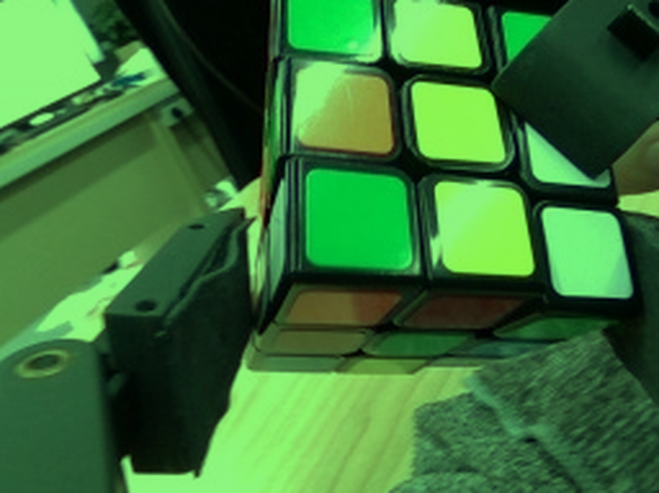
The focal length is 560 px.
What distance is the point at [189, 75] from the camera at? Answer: 151.3 cm.
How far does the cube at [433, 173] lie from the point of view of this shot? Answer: 8.3 cm.
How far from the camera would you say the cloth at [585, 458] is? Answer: 14.9 cm.
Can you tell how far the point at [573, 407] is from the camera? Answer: 16.5 cm.
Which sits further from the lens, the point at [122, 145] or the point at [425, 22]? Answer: The point at [122, 145].
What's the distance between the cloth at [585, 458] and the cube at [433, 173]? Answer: 11.0 cm.
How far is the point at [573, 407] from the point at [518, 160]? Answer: 11.1 cm.
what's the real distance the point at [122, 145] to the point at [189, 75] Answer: 46.2 cm.
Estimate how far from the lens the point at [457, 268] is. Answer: 7.6 cm.
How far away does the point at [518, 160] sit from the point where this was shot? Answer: 8.5 cm.
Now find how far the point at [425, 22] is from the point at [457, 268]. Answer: 4.7 cm.
